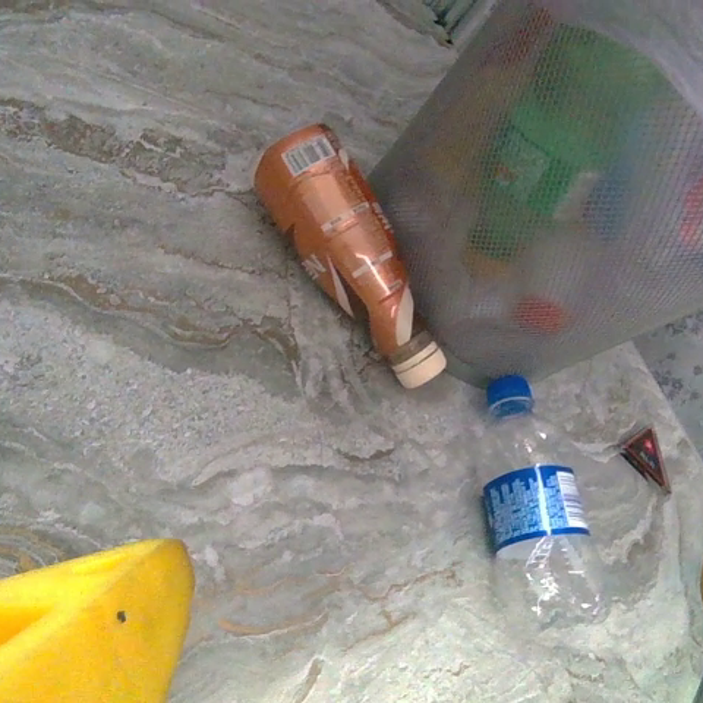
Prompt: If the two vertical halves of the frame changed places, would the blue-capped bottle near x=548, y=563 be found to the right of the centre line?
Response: no

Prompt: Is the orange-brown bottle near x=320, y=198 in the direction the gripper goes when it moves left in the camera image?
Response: yes

